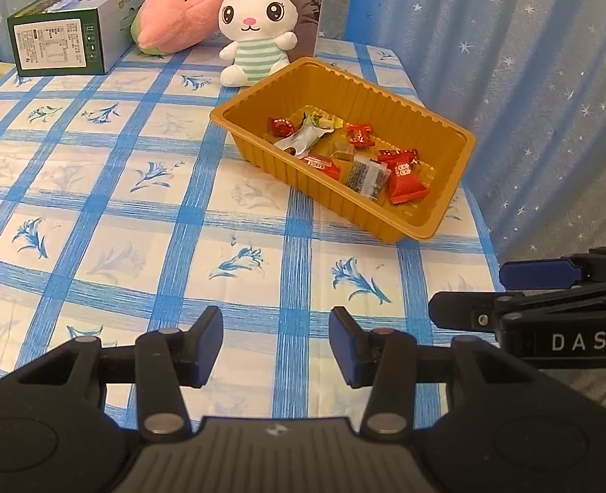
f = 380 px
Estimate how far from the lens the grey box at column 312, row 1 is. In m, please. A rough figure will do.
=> 0.52m
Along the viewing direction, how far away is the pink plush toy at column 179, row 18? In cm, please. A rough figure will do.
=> 54cm
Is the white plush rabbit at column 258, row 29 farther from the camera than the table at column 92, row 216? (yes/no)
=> yes
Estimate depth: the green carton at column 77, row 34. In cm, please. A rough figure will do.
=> 48cm
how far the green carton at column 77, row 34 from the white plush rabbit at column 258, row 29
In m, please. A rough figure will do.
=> 0.31m
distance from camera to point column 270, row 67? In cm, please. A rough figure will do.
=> 52cm
